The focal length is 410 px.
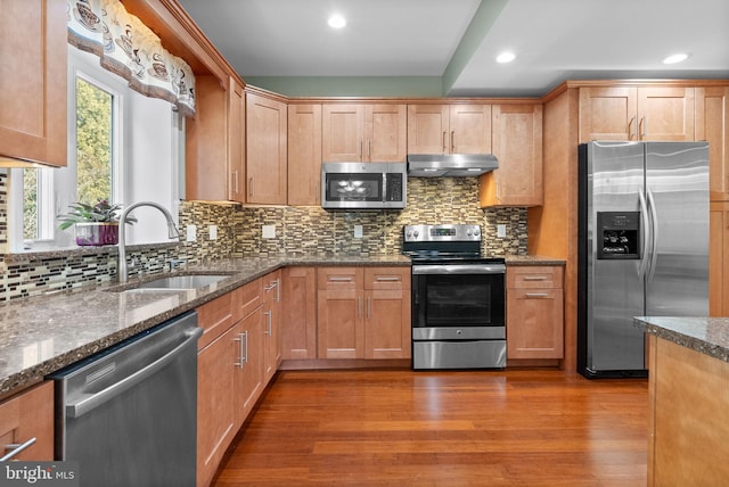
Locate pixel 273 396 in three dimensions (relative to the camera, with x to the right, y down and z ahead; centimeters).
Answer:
(-61, 103, 273)

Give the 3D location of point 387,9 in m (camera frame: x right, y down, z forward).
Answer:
(0.15, -1.52, 2.63)

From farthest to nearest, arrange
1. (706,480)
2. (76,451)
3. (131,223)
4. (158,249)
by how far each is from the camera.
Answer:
(158,249) → (131,223) → (706,480) → (76,451)

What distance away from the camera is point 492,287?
323cm

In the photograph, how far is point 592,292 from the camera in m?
3.01

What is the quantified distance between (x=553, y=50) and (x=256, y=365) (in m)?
2.79

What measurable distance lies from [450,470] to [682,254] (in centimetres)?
243

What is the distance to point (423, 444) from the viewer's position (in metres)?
2.11

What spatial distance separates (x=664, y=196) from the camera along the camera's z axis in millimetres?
2973

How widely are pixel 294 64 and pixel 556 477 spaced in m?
3.42

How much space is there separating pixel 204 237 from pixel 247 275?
117 centimetres

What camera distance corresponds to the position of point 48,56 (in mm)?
1165

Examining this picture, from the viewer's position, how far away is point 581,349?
313cm

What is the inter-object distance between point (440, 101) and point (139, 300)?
9.56 ft

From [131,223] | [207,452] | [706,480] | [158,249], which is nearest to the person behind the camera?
[706,480]

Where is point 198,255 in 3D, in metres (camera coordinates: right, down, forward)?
(-1.25, 0.09, 3.07)

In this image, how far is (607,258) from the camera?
9.80 ft

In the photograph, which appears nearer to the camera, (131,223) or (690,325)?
(690,325)

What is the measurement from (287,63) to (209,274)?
6.70 feet

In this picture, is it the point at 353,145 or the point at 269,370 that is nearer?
the point at 269,370

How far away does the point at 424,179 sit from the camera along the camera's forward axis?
3801 mm

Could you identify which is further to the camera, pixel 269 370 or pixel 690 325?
pixel 269 370

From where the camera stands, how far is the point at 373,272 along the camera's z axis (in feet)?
10.6
